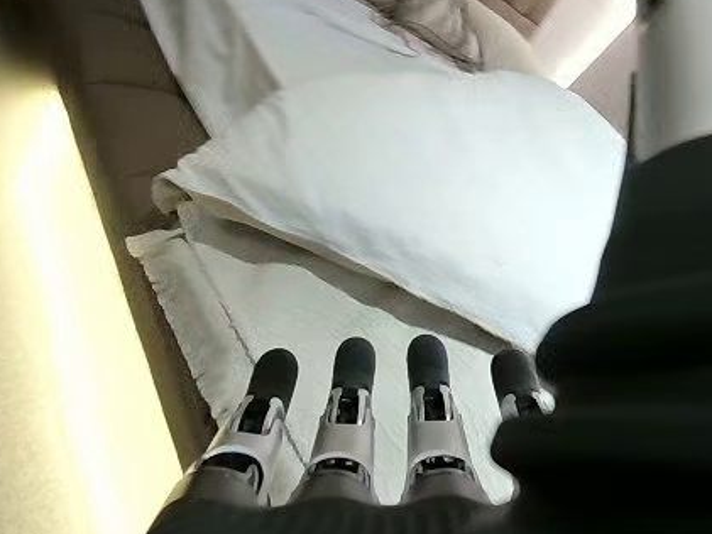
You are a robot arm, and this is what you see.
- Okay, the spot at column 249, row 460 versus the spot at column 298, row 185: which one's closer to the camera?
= spot at column 249, row 460
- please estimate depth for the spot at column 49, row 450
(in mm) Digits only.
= 633
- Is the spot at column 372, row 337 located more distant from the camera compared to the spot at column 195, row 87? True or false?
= False
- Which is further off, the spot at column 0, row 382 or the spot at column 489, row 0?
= spot at column 489, row 0
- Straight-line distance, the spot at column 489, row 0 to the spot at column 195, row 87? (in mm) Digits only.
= 1625
